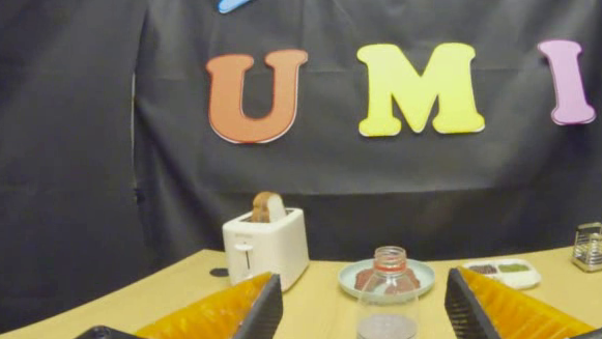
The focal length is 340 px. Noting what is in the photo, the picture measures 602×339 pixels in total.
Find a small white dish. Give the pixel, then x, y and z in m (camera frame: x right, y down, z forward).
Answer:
[504, 271], at (0.400, 0.249, 0.575)

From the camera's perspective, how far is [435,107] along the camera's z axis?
837 mm

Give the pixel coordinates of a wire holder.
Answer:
(594, 248)

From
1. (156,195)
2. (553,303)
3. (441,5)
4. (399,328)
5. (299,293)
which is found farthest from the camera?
(156,195)

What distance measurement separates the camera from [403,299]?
0.258 m

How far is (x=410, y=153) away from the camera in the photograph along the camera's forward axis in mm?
842

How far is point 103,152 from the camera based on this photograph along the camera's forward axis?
892mm

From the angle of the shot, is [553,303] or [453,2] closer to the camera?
[553,303]

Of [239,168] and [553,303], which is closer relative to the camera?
[553,303]

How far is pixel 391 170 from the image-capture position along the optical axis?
2.790 feet

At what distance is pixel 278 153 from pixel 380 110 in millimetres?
307

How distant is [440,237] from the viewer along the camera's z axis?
817 mm

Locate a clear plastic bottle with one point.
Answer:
[387, 328]

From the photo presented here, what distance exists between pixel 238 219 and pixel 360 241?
1.106 ft

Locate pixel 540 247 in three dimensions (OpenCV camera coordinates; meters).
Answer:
(0.654, 0.269, 0.758)

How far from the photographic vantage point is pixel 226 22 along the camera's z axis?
3.269ft

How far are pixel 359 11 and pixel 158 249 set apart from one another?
1054mm

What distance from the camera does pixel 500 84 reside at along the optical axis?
794mm

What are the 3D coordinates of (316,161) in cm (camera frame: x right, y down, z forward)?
(4.0, -2.5, 89.6)

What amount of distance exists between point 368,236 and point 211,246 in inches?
18.37

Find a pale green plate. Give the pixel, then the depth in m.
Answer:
(350, 282), 0.636 m

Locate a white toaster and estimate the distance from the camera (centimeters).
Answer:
(265, 245), 60.9 centimeters
